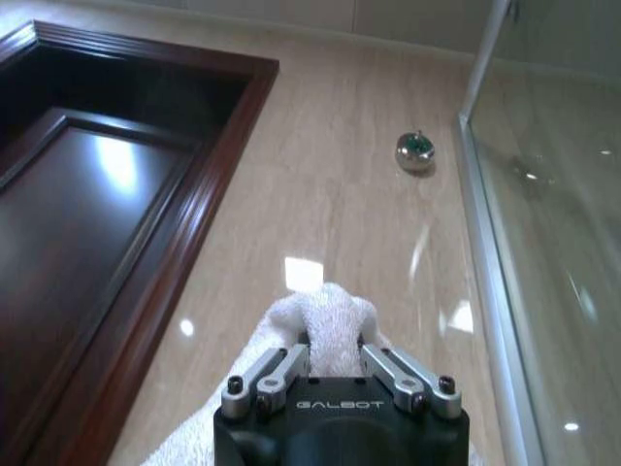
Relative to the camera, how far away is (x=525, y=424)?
397mm

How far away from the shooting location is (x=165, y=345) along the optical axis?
0.476 meters

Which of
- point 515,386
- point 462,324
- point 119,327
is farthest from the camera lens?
point 119,327

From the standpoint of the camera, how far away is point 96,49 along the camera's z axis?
957mm

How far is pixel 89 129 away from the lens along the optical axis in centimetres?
95.0

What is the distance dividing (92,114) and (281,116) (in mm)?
640

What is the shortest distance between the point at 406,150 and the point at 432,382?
0.665m

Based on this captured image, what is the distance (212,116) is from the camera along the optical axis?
982mm

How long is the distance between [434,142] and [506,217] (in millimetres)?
281

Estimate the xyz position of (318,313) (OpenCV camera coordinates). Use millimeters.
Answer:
(3, 36, 206)

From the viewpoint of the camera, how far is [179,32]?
110.0cm

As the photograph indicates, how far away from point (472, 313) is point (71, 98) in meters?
1.258

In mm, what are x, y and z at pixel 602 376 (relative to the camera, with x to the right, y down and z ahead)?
(322, 115, 350)

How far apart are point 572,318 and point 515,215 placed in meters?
0.191

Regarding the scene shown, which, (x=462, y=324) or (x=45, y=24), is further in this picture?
(x=45, y=24)

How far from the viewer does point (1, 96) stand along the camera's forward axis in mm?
894

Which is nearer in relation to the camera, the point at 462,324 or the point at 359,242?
the point at 462,324

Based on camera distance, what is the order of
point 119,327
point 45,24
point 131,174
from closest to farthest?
point 119,327 < point 131,174 < point 45,24

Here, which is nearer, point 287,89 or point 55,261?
point 55,261

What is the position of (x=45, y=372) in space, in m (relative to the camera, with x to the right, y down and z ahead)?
(-0.470, 0.175, 0.546)

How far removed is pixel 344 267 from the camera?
570mm

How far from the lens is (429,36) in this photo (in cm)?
106.8

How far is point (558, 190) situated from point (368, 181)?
13.65 inches
